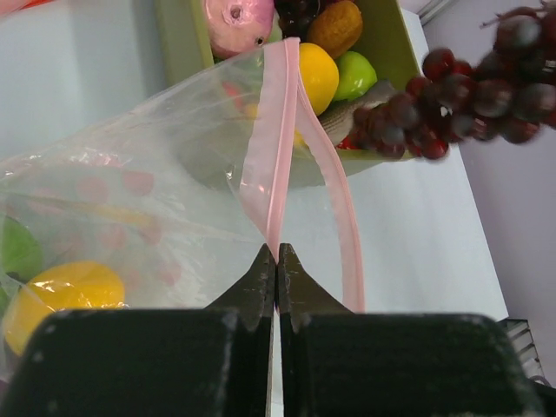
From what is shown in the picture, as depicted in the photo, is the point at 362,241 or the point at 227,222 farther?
the point at 362,241

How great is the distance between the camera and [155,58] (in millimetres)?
402

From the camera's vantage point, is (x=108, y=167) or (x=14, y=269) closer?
(x=14, y=269)

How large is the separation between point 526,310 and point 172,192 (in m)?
0.728

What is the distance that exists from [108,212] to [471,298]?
60.9 centimetres

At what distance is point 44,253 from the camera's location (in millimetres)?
280

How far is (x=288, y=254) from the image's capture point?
0.424 ft

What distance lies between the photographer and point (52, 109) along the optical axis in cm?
32.9

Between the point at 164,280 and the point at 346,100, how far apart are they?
288 millimetres

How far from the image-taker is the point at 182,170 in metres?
0.374

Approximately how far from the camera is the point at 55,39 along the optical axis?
0.349 metres

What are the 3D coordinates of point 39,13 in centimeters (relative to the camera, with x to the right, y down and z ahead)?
(-24.4, -19.9, 34.7)

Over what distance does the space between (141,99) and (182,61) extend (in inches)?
3.71

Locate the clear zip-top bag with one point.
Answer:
(131, 192)

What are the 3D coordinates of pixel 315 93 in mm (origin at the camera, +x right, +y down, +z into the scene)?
(40, -121, 358)

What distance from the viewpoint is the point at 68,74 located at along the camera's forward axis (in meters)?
0.346

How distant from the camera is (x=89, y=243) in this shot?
0.299 meters

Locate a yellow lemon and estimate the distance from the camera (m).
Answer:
(61, 296), 0.254 m

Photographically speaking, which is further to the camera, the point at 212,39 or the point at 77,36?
the point at 77,36
